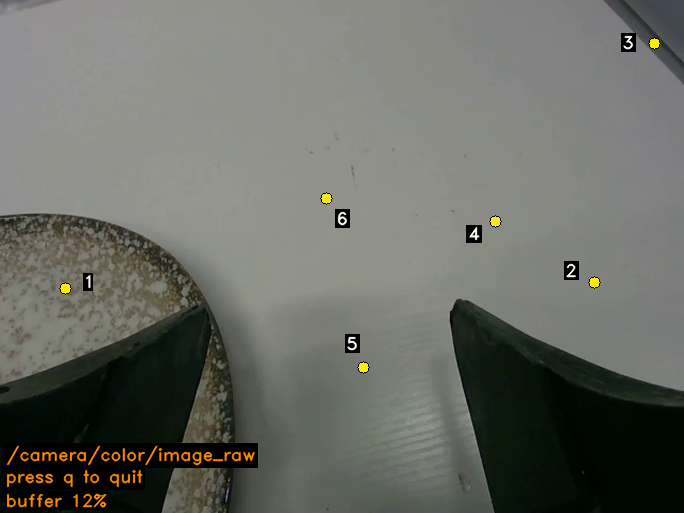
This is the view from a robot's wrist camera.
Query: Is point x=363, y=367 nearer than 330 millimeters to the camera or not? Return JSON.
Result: {"answer": true}
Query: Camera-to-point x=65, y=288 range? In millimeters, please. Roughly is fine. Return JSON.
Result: {"answer_mm": 220}
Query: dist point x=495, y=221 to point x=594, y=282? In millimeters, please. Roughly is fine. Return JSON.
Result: {"answer_mm": 55}
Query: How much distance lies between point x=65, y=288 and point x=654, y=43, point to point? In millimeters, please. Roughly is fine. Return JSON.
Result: {"answer_mm": 393}
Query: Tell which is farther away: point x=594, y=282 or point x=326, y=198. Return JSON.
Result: {"answer": "point x=326, y=198"}
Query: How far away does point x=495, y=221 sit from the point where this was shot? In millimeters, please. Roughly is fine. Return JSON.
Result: {"answer_mm": 222}
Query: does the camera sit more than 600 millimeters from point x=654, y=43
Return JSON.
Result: {"answer": false}
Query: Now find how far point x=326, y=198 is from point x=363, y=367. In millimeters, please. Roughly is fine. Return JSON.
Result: {"answer_mm": 100}
